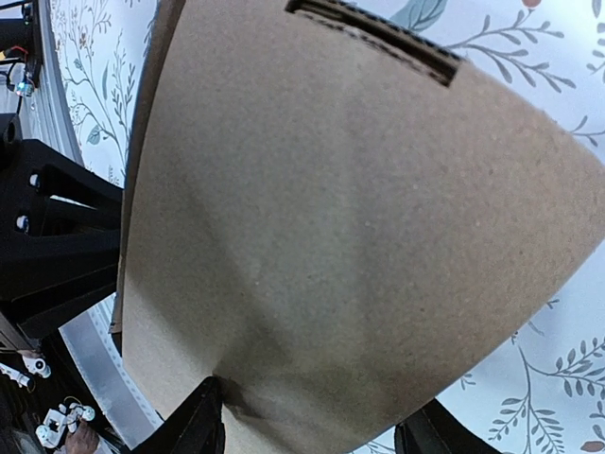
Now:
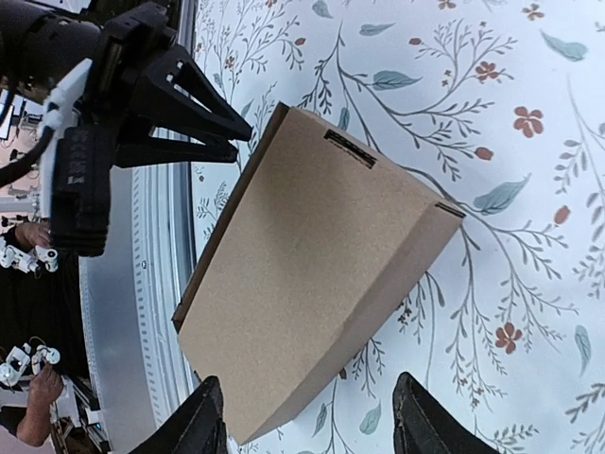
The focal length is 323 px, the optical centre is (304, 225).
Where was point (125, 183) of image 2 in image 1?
hidden
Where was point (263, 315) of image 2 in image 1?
[148, 308]
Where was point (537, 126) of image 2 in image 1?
out of view
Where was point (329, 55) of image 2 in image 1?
out of view
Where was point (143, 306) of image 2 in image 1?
[106, 339]
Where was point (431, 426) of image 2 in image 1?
on the gripper
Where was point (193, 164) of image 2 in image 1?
[83, 163]
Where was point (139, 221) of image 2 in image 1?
hidden
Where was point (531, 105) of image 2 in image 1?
out of view
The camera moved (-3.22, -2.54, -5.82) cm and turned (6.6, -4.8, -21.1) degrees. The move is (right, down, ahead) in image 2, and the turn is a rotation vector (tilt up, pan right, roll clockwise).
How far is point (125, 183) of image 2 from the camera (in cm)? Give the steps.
Match in image 1: hidden, so can't triangulate
Depth by eye ~ 45.4 cm
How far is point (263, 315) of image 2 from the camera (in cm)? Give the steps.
Match in image 1: (148, 308)
Lens distortion: too large to triangulate
Depth by eye ~ 15.8 cm
